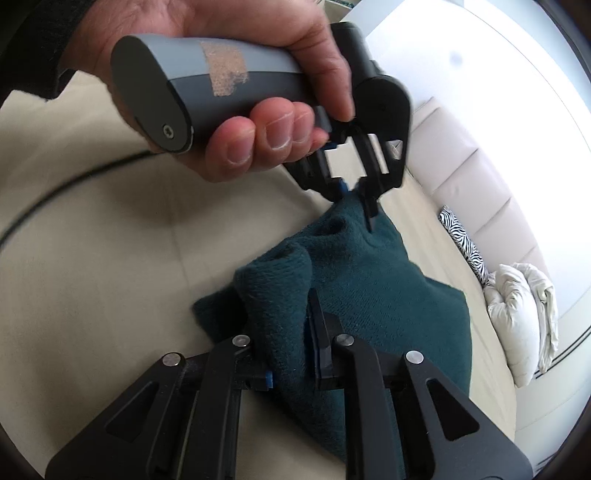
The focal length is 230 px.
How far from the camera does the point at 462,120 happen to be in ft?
3.818

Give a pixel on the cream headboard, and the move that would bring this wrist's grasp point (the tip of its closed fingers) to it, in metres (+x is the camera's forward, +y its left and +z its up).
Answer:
[480,177], offset (0.950, -1.242, 0.441)

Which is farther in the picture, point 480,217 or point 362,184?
point 480,217

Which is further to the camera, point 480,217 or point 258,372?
point 480,217

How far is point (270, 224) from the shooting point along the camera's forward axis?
15.1cm

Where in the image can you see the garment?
(388, 295)

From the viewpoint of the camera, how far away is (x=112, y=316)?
0.204ft

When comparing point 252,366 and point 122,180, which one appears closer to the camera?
point 252,366

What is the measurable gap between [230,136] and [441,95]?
1.961 m

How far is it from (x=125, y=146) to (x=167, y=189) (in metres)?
0.044

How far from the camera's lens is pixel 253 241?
13.2 cm

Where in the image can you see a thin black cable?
(53,194)

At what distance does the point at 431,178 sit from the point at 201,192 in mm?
1569

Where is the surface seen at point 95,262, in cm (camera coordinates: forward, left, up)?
(6.7, 7.7, -0.9)

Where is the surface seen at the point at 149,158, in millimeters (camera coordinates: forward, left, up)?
(115, 85, 49)

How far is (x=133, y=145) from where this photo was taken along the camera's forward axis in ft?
0.364

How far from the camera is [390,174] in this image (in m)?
0.162

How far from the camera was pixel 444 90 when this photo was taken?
1.186 metres

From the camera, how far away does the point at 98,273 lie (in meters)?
0.066

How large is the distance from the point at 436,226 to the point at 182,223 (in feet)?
2.912
